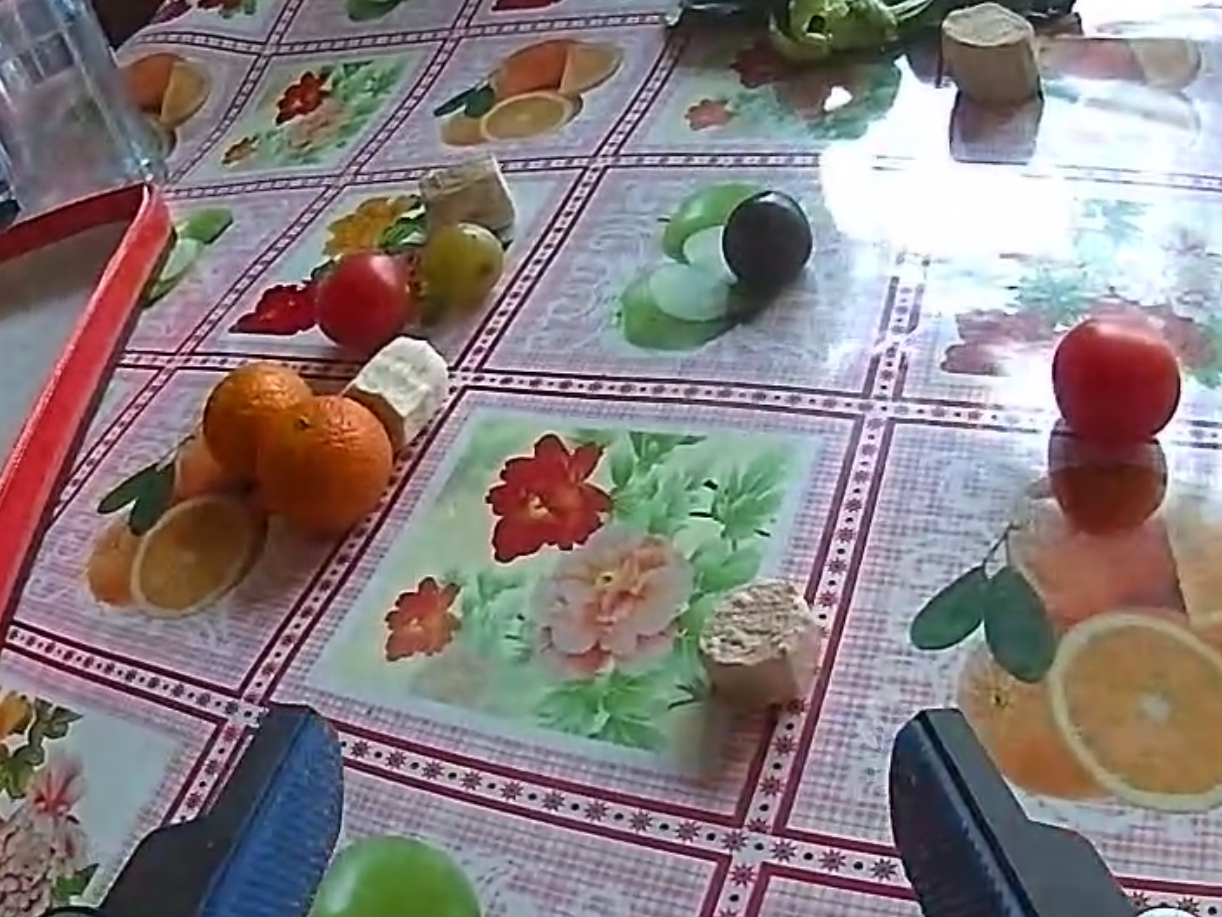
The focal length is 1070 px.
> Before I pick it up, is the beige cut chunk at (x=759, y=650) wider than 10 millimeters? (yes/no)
Yes
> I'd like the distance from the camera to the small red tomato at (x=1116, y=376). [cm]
Roughly 22.5 centimeters.
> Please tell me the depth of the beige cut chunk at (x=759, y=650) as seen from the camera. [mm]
Roughly 200 millimeters from the viewpoint.
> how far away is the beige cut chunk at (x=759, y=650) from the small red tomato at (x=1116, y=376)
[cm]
Around 10.6 centimeters, point to point.
